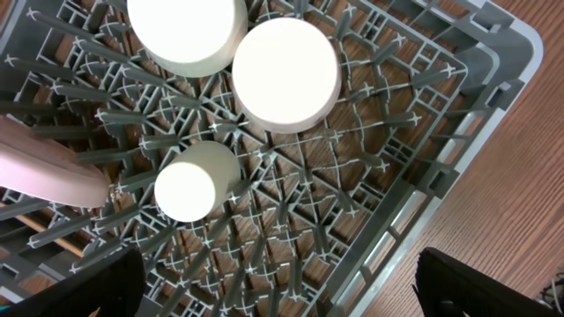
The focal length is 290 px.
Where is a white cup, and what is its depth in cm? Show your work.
Position in the image: (196, 180)
Opposite edges: (177, 158), (218, 206)
Size in the image = √((218 - 177)² + (206 - 158)²) = 63 px
Physical size ≈ 5.8 cm
Distance from the camera = focal length × physical size / size in the image = 290 × 5.8 / 63 = 26.7 cm
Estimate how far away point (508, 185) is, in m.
0.354
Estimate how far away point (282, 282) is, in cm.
37.8
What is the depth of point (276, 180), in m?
0.355
